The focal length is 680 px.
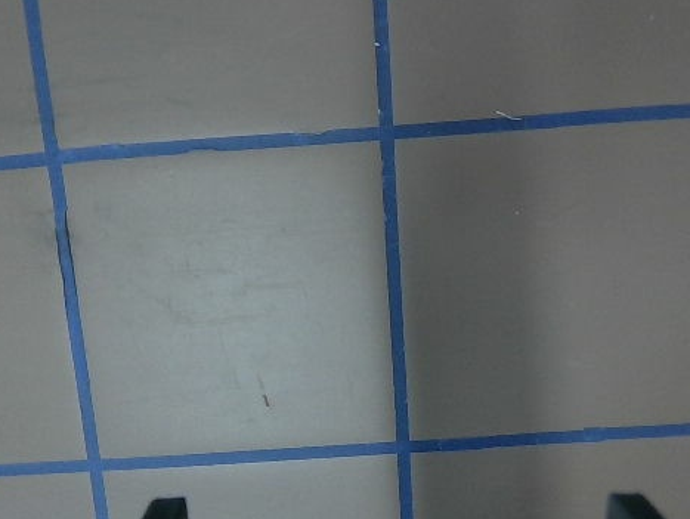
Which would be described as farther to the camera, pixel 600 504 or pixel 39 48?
pixel 600 504

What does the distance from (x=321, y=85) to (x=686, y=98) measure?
0.257 metres

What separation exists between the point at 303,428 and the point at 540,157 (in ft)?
0.879

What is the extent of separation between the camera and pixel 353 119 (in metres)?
0.486

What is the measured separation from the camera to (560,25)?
47.5cm

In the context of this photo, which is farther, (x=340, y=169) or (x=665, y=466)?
(x=665, y=466)

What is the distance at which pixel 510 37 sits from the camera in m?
0.476

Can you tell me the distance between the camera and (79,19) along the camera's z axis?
0.476 meters

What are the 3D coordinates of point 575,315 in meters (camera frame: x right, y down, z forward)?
(0.171, 0.042, 0.509)

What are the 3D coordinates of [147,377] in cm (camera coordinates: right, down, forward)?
(-15.1, 9.0, 52.0)

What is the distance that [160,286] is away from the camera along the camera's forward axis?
0.508 metres

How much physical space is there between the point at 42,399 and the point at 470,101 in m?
0.391

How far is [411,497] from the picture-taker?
535 millimetres

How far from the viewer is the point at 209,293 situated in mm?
509

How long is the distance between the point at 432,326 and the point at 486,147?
137 mm

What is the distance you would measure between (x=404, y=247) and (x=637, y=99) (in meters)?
0.194

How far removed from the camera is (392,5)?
47.3cm

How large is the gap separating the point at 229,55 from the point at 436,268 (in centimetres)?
21.2

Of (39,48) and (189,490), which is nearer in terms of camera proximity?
(39,48)

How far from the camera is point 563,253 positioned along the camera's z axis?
0.501m

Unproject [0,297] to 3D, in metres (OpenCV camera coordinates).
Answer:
(-0.258, 0.029, 0.510)
